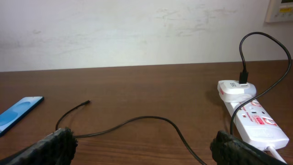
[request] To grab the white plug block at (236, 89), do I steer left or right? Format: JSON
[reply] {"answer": "right"}
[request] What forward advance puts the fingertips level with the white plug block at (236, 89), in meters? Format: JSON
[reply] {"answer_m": 0.215}
